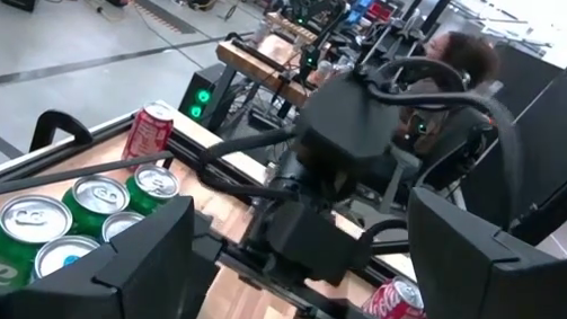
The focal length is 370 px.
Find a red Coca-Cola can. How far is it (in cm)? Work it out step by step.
Location: (151, 129)
Opposite edges: (132, 128), (167, 140)
Size in the image = √((167 - 132)² + (140 - 128)²) = 37 px
True size ≈ 6.5 cm
Depth = focal length · true size / size in the image = 370 · 6.5 / 37 = 65.0 cm
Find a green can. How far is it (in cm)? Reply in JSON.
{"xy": [34, 219], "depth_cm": 29.8}
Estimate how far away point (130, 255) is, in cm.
6.9
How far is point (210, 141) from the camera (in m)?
0.879
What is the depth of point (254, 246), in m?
0.264
